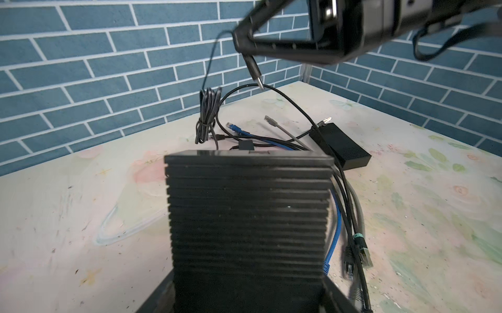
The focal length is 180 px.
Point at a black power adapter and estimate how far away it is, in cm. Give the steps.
Location: (353, 155)
Edge pixels: (320, 131), (361, 166)
Apparent span = √((361 − 320)² + (166 − 131)²) = 54 px
True span ≈ 12.3 cm
Distance = focal length × true span / apparent span = 180 × 12.3 / 54 = 41.0 cm
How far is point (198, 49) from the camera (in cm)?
50.7
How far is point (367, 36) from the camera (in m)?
0.09
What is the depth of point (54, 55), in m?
0.36
